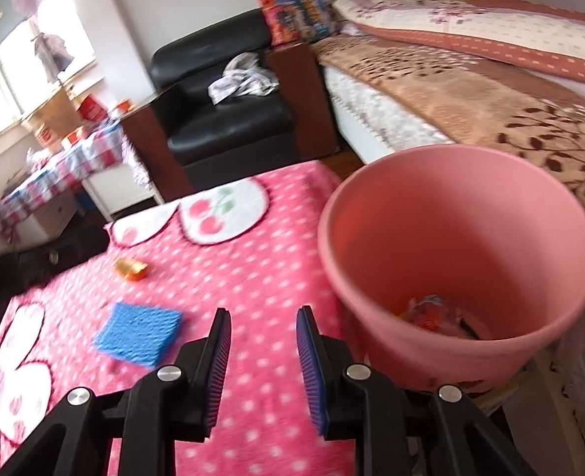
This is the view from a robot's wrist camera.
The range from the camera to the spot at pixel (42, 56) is 1163 millimetres.
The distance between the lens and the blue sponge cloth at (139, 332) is 236 millimetres.
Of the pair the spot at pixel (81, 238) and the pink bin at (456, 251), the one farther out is the pink bin at (456, 251).
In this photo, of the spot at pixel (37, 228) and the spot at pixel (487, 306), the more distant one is the spot at pixel (37, 228).
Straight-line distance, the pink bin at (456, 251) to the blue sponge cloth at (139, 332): 349 millimetres.
